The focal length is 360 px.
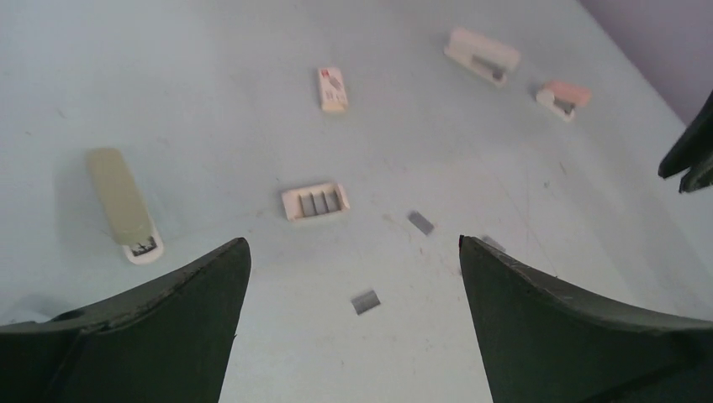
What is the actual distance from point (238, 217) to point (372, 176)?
0.155 meters

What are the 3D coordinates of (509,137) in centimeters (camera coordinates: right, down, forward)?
(21.3, -9.2, 50.7)

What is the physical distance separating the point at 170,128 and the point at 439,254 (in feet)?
1.057

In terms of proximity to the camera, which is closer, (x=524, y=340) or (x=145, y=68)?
(x=524, y=340)

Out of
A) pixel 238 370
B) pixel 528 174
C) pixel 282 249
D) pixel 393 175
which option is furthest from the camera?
pixel 528 174

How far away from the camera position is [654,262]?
466mm

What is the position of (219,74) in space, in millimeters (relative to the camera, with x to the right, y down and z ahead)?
(-169, -156, 436)

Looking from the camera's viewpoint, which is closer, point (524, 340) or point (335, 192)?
point (524, 340)

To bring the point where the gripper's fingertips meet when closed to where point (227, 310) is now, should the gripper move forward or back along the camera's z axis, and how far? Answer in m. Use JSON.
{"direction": "back", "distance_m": 0.027}

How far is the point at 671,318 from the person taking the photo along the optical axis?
6.8 centimetres

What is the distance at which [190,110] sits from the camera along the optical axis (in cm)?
40.4

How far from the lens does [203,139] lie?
39.1cm

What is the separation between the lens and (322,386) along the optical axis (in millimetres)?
311

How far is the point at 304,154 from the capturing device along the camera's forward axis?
0.413 metres

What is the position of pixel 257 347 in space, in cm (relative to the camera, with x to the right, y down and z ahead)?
(-8.8, 12.6, 31.3)

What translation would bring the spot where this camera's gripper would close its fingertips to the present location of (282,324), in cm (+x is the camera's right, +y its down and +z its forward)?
(-6.7, 9.3, 17.7)

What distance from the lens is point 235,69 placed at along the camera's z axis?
0.446m

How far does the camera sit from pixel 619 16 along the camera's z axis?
719 millimetres

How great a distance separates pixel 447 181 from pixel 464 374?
21.5 centimetres

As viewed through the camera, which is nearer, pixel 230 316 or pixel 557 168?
pixel 230 316

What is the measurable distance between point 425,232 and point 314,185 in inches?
5.25

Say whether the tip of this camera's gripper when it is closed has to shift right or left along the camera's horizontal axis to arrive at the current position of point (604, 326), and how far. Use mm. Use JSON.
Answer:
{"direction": "right", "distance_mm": 45}

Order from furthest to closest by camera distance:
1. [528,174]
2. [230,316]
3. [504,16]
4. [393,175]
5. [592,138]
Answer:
1. [504,16]
2. [592,138]
3. [528,174]
4. [393,175]
5. [230,316]

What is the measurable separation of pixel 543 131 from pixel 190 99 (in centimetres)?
47.9

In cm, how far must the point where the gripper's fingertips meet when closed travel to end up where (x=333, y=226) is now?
23.3

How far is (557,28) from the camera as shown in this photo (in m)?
0.669

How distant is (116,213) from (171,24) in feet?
0.965
